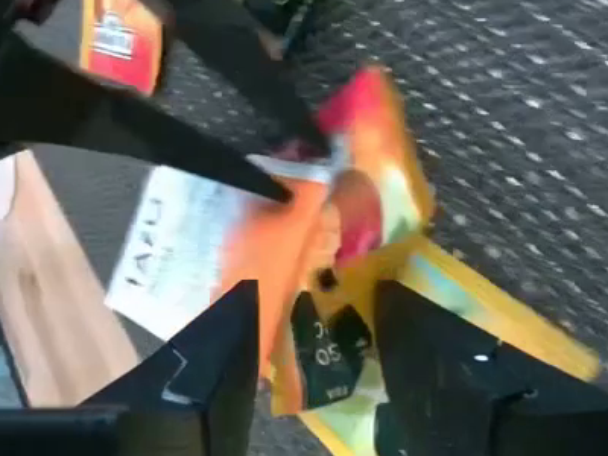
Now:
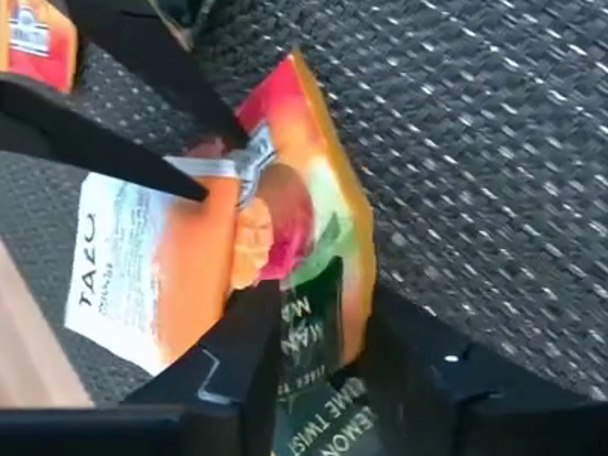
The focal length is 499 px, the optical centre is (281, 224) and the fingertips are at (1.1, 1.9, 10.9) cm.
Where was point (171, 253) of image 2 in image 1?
[239, 246]
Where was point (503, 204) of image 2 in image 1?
out of view
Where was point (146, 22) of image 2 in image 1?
[252, 31]
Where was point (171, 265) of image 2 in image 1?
[237, 257]
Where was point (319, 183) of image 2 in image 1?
[391, 189]
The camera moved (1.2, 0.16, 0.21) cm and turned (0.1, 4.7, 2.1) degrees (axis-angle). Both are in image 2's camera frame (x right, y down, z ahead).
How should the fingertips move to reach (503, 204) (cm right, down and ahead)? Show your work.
In image 1: out of view, so can't triangulate
Estimated depth ≈ 9.6 cm
Right of the camera = (x - centre x) * depth / focal length = (503 - 281) * 9.6 / 499 = 4.3 cm
Down from the camera = (y - centre y) * depth / focal length = (204 - 224) * 9.6 / 499 = -0.4 cm
From the fingertips = (right, down, depth) - fingertips = (4.3, -0.4, 9.6) - (1.1, 1.9, 10.9) = (3.2, -2.3, -1.3) cm
Between the fingers? no
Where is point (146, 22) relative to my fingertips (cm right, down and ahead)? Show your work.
In image 1: (252, 31)
Lens distortion: small
With the camera's turn undone = (252, 31) rotated by (-0.1, -4.7, -2.1) degrees = (204, 32)
Shift in x = 204 - 146 = 58 px
Pixels from centre = 204 - 281 = -77 px
Depth = (focal length * move right - pixels from centre * move ahead) / shift = (499 * 1.2 - (-77) * 0.21) / 58 = (598.8 - (-16.17)) / 58 = 614.97 / 58 = 10.6 cm
Right of the camera = (x - centre x) * depth / focal length = (146 - 281) * 10.6 / 499 = -2.9 cm
Down from the camera = (y - centre y) * depth / focal length = (22 - 224) * 10.6 / 499 = -4.3 cm
From the fingertips = (right, down, depth) - fingertips = (-2.9, -4.3, 10.6) - (1.1, 1.9, 10.9) = (-4.0, -6.2, -0.3) cm
Between the fingers? no
